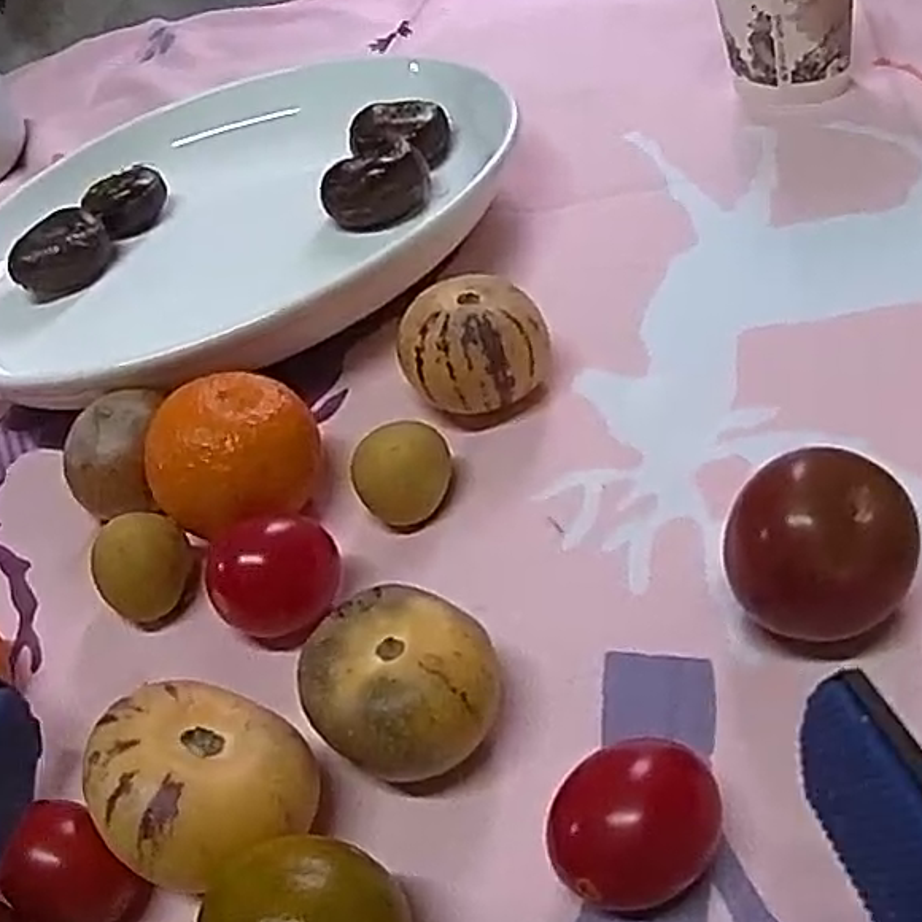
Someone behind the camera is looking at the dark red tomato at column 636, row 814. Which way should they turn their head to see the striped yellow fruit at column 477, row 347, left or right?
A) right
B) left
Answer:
B
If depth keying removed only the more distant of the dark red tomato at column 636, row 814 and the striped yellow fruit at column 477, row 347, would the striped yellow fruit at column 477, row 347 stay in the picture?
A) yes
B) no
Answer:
B
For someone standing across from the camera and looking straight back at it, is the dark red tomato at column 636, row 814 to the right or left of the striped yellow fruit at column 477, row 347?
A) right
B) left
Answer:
B
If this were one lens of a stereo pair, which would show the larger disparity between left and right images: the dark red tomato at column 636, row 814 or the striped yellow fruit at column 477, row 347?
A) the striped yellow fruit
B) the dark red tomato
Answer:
B
